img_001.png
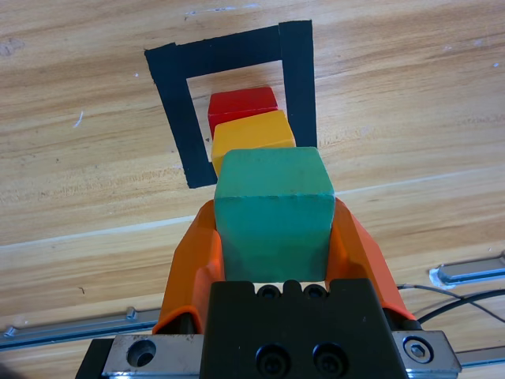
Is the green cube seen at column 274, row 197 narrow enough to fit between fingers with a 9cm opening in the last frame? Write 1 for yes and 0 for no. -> 1
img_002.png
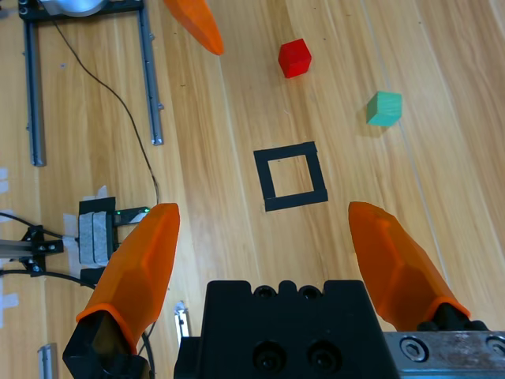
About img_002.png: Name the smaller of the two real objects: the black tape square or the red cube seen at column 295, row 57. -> the red cube
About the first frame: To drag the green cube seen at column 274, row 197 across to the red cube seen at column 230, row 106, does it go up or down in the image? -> up
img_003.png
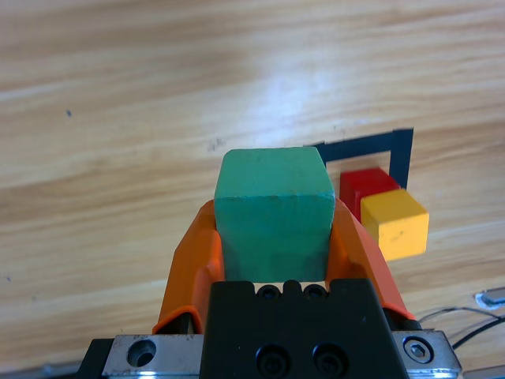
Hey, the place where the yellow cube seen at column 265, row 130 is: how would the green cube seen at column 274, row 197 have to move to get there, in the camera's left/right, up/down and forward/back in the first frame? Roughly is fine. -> 0cm to the left / 3cm up / 5cm forward
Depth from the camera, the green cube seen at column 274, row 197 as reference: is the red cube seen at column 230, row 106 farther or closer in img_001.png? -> farther
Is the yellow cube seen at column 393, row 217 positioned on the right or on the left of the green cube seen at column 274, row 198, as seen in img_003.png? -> right
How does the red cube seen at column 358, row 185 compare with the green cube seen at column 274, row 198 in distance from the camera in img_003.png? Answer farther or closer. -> farther
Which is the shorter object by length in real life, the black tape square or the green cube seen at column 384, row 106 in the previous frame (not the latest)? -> the green cube
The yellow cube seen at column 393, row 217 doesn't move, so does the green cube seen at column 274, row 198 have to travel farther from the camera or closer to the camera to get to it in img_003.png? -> farther
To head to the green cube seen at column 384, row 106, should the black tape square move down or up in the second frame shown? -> up
